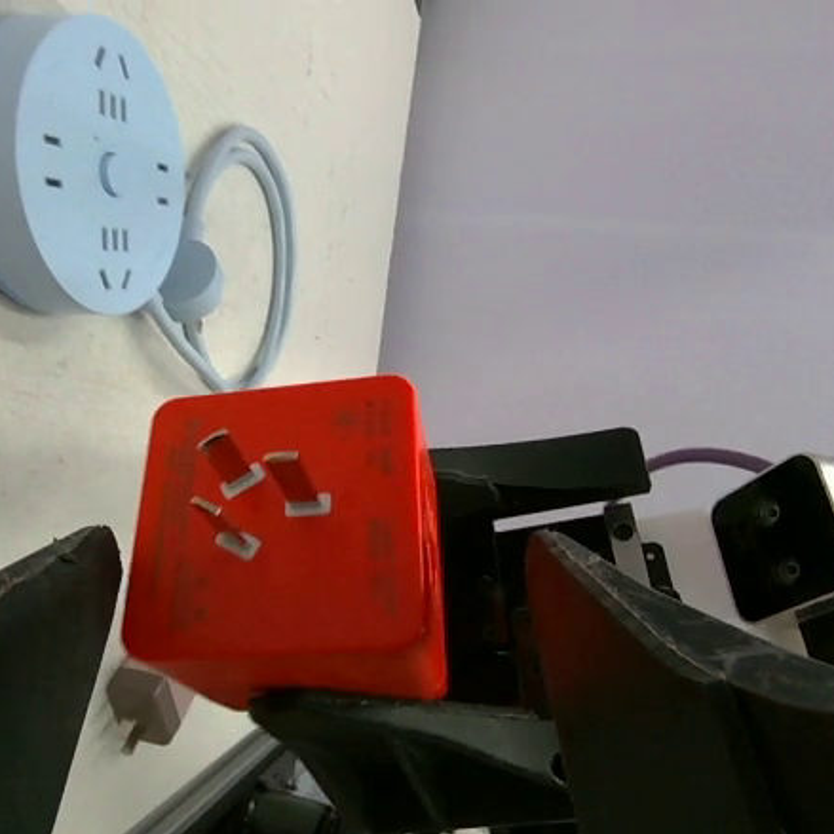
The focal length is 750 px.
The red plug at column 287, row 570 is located 1 cm from the end effector's fingertips.
